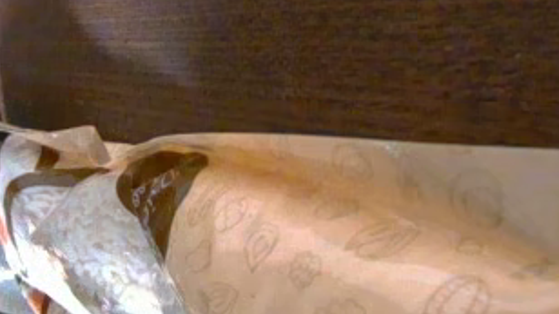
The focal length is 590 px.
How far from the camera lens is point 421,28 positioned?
3.24 inches

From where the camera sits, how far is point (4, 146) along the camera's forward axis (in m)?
0.158

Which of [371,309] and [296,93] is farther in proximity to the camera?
[296,93]

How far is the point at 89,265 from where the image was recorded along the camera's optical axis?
123 millimetres

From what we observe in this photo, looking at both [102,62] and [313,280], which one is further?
[102,62]

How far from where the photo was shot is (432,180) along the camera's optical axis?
8.0 cm

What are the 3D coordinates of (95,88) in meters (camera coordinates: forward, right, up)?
(0.161, -0.049, 0.018)

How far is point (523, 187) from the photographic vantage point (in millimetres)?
71

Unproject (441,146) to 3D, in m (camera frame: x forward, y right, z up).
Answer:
(0.080, 0.022, 0.001)

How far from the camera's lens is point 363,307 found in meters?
0.071

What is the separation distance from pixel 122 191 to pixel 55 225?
25mm

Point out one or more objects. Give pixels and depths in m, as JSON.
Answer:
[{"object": "printed bag", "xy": [483, 304], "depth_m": 0.064}]

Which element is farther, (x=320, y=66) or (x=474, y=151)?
(x=320, y=66)

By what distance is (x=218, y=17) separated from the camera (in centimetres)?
11.6

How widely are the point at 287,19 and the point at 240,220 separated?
35 millimetres

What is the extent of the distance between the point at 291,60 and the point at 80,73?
0.280ft

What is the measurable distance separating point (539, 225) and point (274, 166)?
45mm

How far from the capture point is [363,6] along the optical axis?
89 mm
